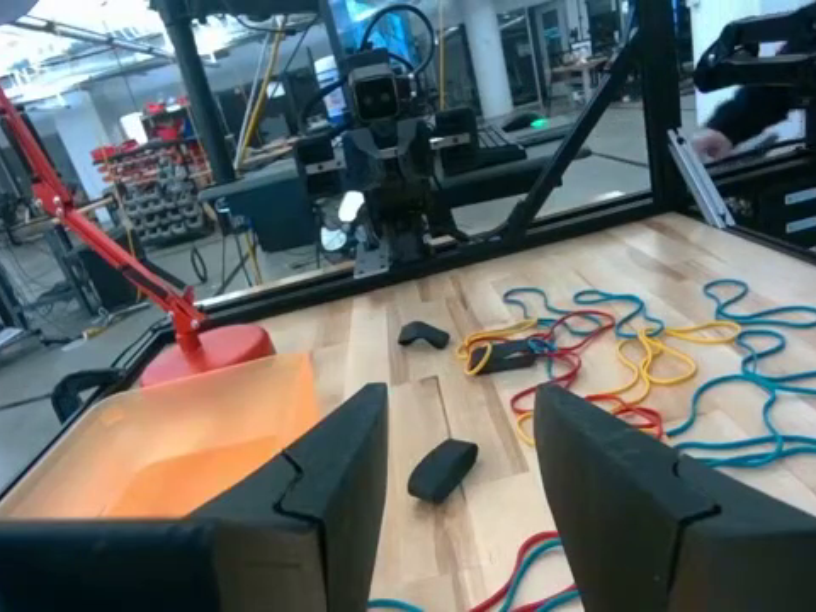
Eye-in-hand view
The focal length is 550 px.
In the tool frame, the orange bin at (160, 447) is offset from the fingertips by 191 millimeters to the left, 170 millimeters down and 237 millimeters forward.
To point right at the small black block at (439, 473), the image-frame shift for the gripper is down.
The approach-axis offset between the TCP and the small black block at (439, 473) is 153 millimeters.
